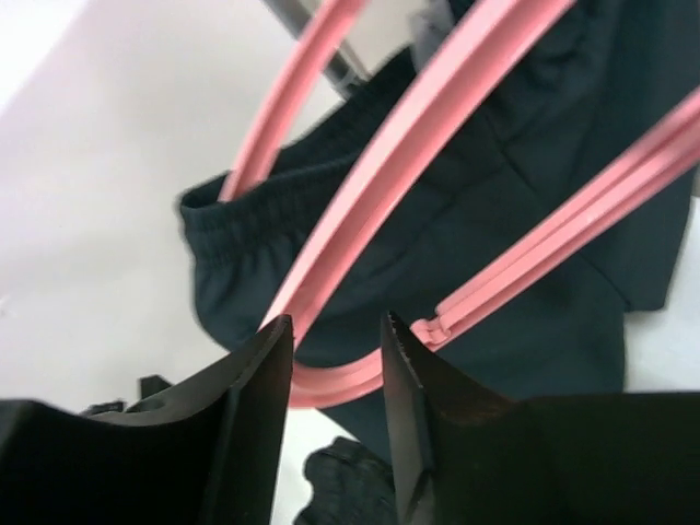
<question>Is the black cloth near [616, 65] less than 60 centimeters from the gripper's fingertips? Write 1 for yes and 0 for no.</question>
<answer>1</answer>
